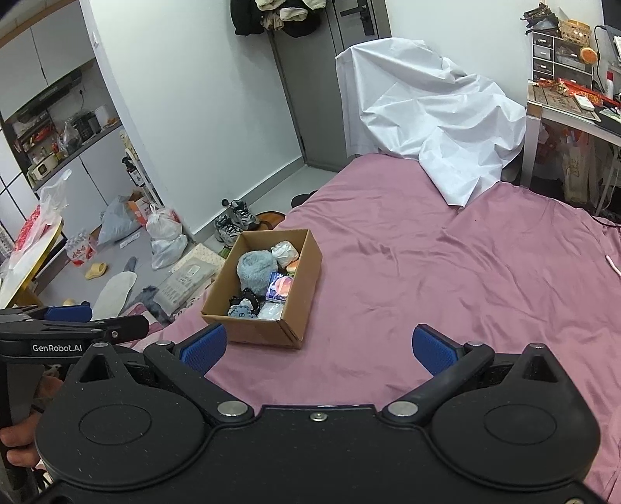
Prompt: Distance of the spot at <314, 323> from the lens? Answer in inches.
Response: About 19.3 inches

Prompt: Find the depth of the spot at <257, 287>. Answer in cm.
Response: About 51.8 centimetres

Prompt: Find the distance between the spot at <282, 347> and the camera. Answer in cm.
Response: About 46.9 centimetres

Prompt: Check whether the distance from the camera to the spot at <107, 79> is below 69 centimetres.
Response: No

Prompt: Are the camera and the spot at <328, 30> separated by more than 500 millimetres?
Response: Yes

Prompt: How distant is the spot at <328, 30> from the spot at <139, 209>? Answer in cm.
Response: About 157.1 centimetres

